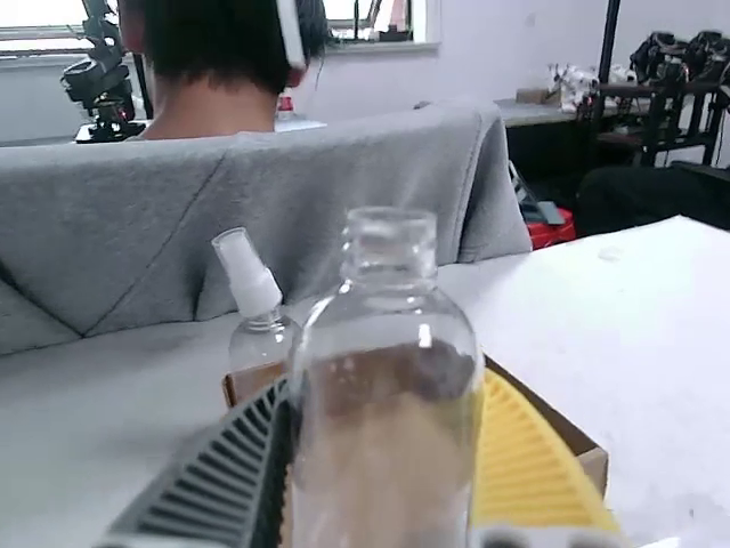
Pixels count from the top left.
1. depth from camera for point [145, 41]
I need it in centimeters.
44.9 centimeters
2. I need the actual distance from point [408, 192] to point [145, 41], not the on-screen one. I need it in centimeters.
26.4 centimeters
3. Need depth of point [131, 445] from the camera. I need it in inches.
13.2 inches
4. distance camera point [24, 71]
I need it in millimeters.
1411 millimeters
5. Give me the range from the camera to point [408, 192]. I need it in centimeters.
44.4 centimeters
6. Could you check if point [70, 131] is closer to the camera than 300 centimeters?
Yep
